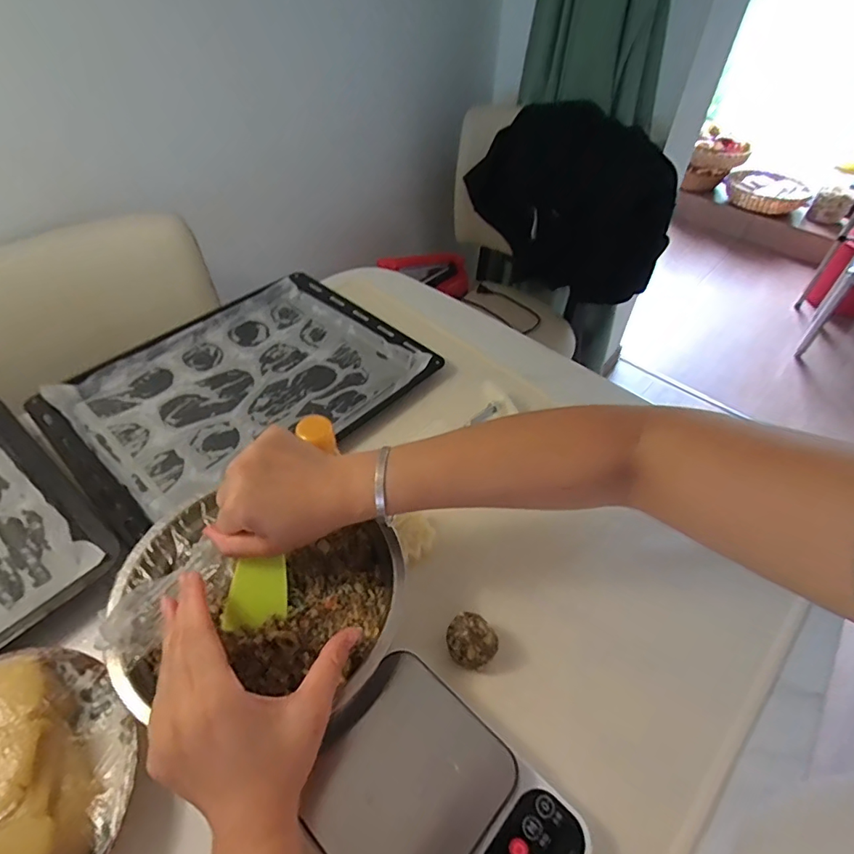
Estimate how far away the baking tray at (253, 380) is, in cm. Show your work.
Endpoints: (78, 486), (393, 327)
True size ~ 43.8 cm
Apparent size = sqrt((393 - 78)**2 + (486 - 327)**2) = 353 px
Focal length ~ 500 px
Distance = focal length * true size / apparent size = 500 * 43.8 / 353 = 62.0 cm
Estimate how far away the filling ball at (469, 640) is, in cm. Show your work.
Endpoints: (472, 612), (472, 670)
True size ~ 4.7 cm
Apparent size = 670 - 612 = 58 px
Distance = focal length * true size / apparent size = 500 * 4.7 / 58 = 40.5 cm
